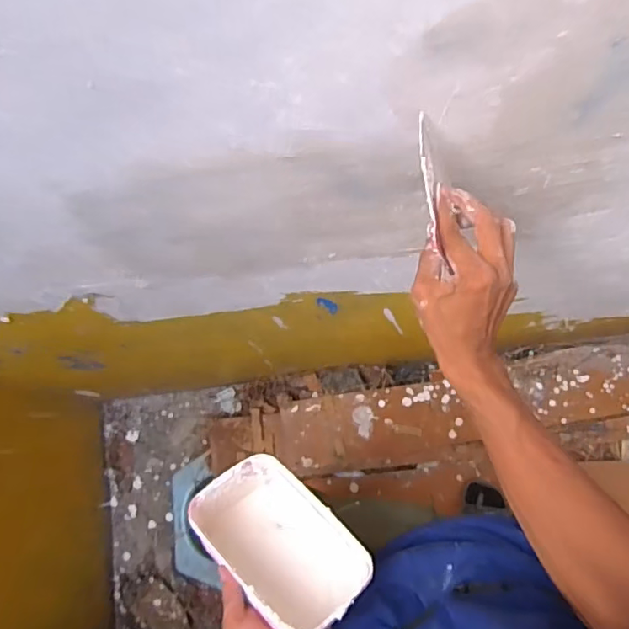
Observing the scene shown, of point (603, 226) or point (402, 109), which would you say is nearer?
point (402, 109)

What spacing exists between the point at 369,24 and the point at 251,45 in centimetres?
7.5

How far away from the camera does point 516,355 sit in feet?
4.474

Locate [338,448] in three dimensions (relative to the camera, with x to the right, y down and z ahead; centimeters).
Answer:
(6.5, 33.1, 131.8)

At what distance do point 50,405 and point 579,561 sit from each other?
121.8 centimetres

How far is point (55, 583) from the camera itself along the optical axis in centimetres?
131.4

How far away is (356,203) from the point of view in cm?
58.2

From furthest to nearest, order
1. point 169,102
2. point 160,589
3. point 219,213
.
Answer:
point 160,589
point 219,213
point 169,102

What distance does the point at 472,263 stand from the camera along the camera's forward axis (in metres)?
0.413

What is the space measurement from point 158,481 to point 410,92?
1277mm

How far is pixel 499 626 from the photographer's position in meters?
0.389

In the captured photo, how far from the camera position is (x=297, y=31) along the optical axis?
1.191 ft

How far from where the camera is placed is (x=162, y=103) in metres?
0.434

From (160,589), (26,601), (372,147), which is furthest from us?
(160,589)

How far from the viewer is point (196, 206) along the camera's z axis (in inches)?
22.92

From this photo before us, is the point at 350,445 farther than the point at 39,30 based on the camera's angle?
Yes

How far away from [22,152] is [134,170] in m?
0.080

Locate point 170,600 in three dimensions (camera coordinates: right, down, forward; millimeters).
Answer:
(-343, 708, 1354)

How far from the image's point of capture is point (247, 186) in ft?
1.796

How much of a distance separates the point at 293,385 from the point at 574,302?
2.329 ft

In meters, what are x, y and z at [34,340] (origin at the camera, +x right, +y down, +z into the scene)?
(-0.535, 0.062, 1.179)

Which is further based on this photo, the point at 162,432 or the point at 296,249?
the point at 162,432

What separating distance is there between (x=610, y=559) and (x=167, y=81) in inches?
17.88
